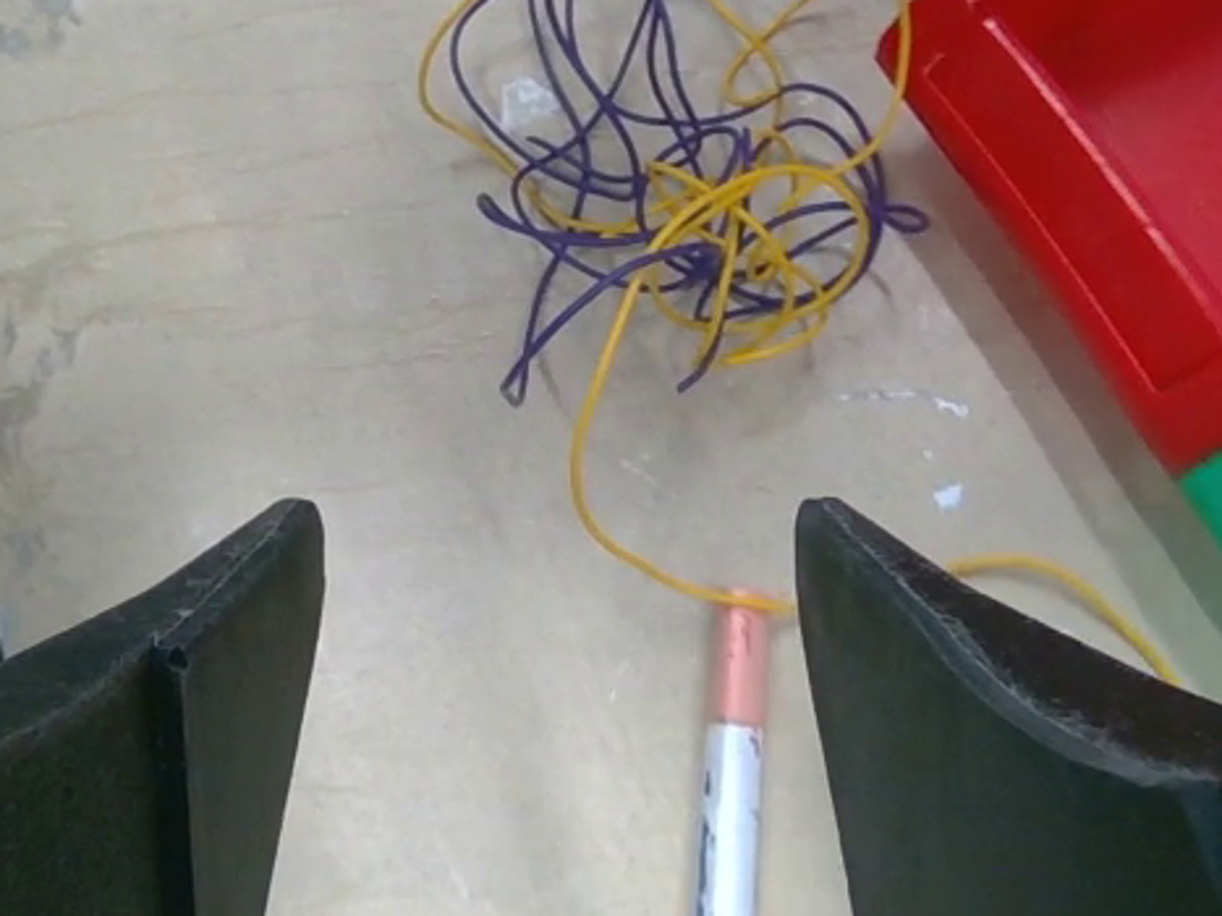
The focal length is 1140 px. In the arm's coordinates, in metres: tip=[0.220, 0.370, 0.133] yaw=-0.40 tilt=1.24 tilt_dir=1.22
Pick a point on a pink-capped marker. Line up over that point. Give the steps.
Pink-capped marker: pixel (744, 626)
Spot straight below the gripper: (632, 643)
Error right in the image ≈ 0.026 m
Error up in the image ≈ 0.002 m
Image right, in the arm's axes = (cos(yaw), sin(yaw)) = (cos(-0.40), sin(-0.40)) = (0.921, -0.389)
Image up, in the arm's axes = (-sin(yaw), cos(yaw)) = (0.389, 0.921)
Move = error right × image right + error up × image up = 0.026 × (0.921, -0.389) + 0.002 × (0.389, 0.921) = (0.025, -0.008) m
Goal = tip + move = (0.220, 0.370) + (0.025, -0.008) = (0.245, 0.362) m
Length of the move = √(0.025² + (-0.008)²) = 0.026 m
Lined up before the move (within 0.02 m)? 0.026 ≥ 0.02, so no
